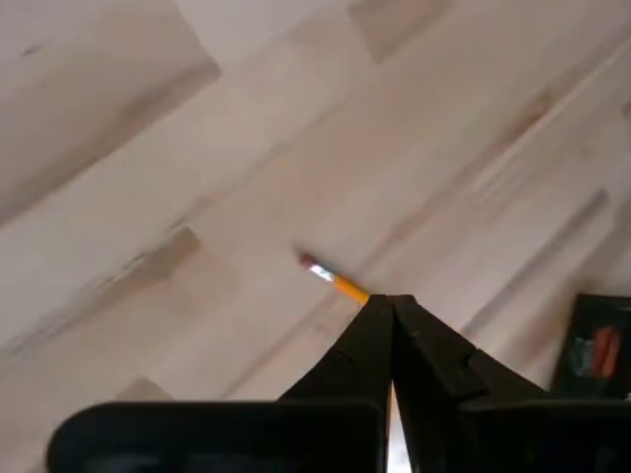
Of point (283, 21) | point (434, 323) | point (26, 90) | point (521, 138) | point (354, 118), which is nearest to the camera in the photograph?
point (434, 323)

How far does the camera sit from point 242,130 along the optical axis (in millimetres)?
198

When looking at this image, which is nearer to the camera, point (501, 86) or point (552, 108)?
point (501, 86)

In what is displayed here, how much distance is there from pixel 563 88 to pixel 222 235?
0.785 ft

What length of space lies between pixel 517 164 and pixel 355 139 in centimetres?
12.0

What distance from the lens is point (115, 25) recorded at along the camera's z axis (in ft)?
0.56

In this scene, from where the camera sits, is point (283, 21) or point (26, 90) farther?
point (283, 21)

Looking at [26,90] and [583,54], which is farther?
[583,54]

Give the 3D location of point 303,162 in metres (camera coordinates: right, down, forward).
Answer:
(-0.006, -0.037, 0.213)

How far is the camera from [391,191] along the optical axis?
23.6 centimetres

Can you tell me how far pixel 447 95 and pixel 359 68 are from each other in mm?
57

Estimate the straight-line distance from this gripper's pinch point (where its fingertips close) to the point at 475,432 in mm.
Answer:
58

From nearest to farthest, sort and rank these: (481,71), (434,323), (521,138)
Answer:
(434,323), (481,71), (521,138)

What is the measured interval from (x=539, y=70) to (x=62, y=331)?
0.972 feet

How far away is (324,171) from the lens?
0.715 ft

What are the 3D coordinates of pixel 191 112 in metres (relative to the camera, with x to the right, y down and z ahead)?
(-0.053, -0.053, 0.189)

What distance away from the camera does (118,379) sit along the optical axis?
207 millimetres

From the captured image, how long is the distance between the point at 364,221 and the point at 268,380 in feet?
0.34

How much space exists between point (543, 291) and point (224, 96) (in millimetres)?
262

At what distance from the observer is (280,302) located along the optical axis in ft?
0.75

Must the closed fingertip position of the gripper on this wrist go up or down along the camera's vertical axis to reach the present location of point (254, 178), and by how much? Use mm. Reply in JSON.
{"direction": "up", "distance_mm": 46}

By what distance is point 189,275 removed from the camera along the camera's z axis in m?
0.21

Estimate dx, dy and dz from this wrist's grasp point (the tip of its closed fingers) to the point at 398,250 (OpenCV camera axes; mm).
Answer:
(28, -11, 140)

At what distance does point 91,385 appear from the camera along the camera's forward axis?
20.3cm

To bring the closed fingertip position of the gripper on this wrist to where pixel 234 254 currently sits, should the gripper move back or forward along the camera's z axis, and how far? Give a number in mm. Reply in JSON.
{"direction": "forward", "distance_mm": 104}

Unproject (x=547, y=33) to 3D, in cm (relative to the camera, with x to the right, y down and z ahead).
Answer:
(14.5, -12.8, 25.3)

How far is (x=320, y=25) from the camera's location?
0.20m
